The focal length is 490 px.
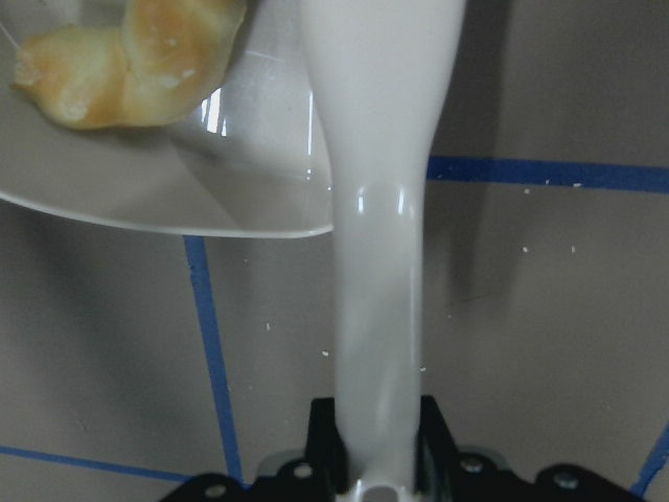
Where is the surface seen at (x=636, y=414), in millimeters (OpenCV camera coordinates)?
(150, 81, 242)

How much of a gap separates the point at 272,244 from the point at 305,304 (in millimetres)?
36

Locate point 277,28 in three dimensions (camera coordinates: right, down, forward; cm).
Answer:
(-2.1, -7.9, 17.2)

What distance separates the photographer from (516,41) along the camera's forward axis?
16.2 centimetres

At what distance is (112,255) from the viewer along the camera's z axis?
240 mm

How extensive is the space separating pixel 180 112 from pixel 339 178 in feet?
0.28

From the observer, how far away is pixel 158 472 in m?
0.34

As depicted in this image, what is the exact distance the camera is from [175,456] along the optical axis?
1.056 feet

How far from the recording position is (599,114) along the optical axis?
0.17m

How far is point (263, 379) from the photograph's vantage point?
0.884 ft

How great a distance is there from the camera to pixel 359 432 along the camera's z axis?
0.13 m

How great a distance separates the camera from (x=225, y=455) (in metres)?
0.31

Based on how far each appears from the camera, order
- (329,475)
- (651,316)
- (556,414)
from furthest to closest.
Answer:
(556,414) > (651,316) > (329,475)

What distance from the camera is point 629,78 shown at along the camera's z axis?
6.41 inches

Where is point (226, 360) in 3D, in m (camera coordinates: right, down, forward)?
(-0.060, 0.059, 0.266)

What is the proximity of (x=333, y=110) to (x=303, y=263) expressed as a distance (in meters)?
0.12

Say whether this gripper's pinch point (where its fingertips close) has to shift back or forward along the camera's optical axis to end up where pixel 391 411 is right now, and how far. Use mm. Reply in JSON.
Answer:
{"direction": "back", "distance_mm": 32}

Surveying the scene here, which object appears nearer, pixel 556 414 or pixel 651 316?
pixel 651 316

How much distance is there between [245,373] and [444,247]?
13.4cm

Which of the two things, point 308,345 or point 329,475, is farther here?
point 308,345

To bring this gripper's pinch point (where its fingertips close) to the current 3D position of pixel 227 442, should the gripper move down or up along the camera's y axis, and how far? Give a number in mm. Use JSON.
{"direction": "down", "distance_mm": 62}

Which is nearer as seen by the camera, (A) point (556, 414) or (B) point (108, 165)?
(B) point (108, 165)

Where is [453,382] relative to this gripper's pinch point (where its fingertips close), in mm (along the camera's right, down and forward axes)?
(48, 9, 88)

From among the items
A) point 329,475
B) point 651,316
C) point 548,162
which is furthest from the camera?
point 651,316

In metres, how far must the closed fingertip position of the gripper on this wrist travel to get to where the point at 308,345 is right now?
0.09

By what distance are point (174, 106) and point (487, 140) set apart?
115 mm

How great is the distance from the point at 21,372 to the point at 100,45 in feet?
0.76
